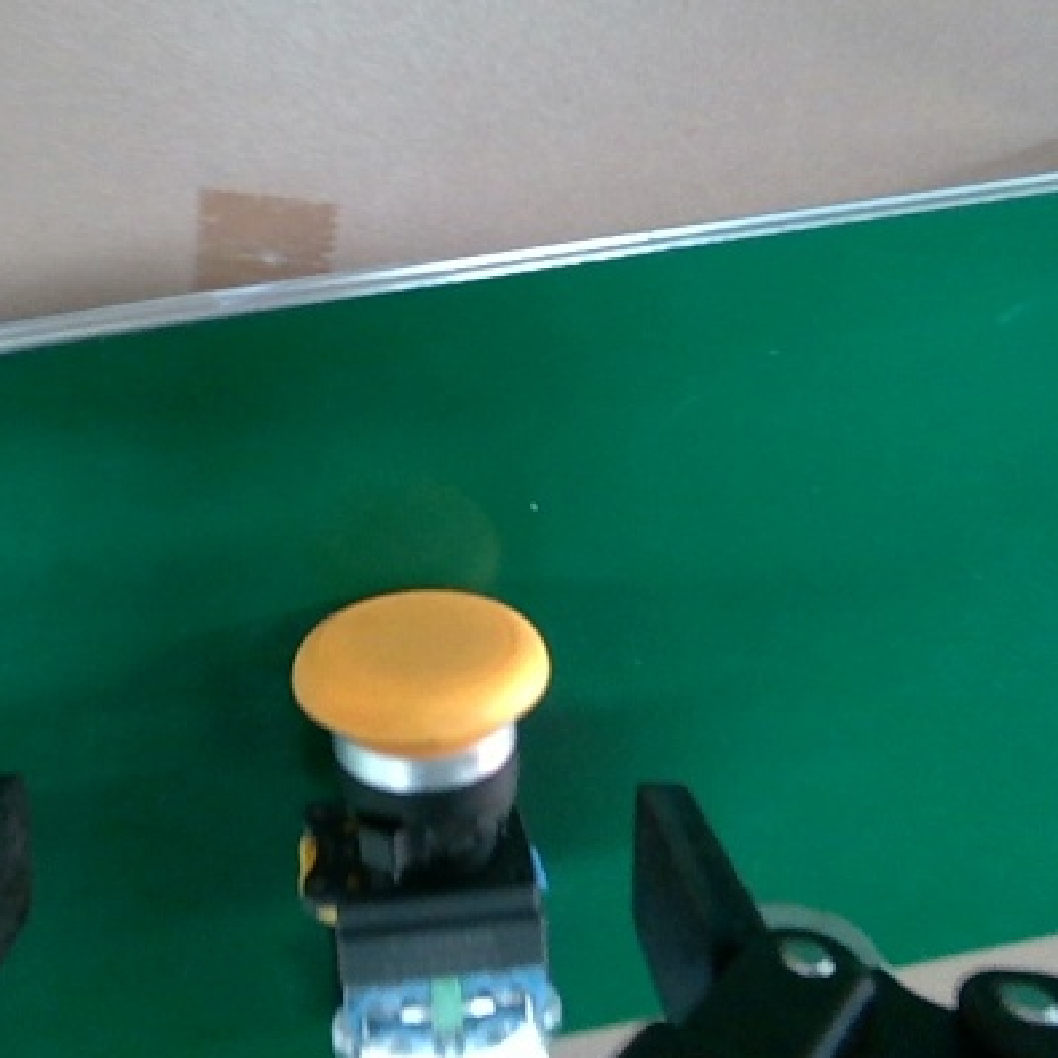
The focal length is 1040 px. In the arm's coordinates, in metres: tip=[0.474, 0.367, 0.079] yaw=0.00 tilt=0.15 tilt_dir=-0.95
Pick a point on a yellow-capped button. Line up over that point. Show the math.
Yellow-capped button: pixel (416, 670)
Where the gripper would land: (340, 810)
Error right in the picture ≈ 0.012 m
Error up in the picture ≈ 0.025 m
Picture right, in the arm's axes = (cos(yaw), sin(yaw)) = (cos(0.00), sin(0.00)) = (1.000, 0.000)
Picture up, in the arm's axes = (-sin(yaw), cos(yaw)) = (0.000, 1.000)
Move = error right × picture right + error up × picture up = 0.012 × (1.000, 0.000) + 0.025 × (0.000, 1.000) = (0.012, 0.025) m
New position = tip + move = (0.474, 0.367) + (0.012, 0.025) = (0.486, 0.392) m
Length of the move = √(0.012² + 0.025²) = 0.028 m
Lined up already (within 0.02 m)? 0.028 ≥ 0.02, so no
